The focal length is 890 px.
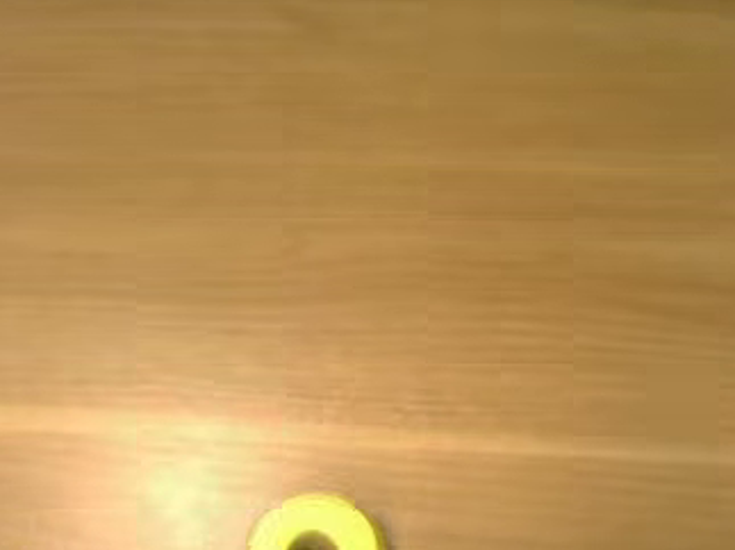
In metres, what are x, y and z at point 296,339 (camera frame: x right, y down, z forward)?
(-0.029, 0.027, 0.376)

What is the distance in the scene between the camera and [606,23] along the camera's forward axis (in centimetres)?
51.1

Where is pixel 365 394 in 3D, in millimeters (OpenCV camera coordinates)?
(-1, 49, 360)

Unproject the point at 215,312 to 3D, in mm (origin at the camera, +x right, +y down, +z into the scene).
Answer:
(-64, 16, 385)

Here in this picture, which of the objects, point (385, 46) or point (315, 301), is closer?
point (315, 301)

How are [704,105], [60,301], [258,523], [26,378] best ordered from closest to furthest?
1. [258,523]
2. [26,378]
3. [60,301]
4. [704,105]

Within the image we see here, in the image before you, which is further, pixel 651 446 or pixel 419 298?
pixel 419 298

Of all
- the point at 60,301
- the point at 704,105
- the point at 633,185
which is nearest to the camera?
the point at 60,301

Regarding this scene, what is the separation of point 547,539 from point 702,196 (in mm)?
199

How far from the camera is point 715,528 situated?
32.1cm

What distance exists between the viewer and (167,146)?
448 millimetres

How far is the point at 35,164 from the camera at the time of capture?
0.44 m

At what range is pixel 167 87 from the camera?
475mm

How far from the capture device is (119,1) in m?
0.52

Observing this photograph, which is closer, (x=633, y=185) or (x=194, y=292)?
(x=194, y=292)

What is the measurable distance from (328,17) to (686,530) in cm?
33.8

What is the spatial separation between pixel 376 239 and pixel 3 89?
215mm

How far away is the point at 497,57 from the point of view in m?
0.49

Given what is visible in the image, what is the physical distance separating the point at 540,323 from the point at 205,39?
0.25 metres

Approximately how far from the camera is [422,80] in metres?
0.48

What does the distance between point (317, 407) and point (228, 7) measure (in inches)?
10.48

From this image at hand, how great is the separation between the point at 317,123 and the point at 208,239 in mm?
90

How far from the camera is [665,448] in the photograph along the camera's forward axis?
34.2 centimetres
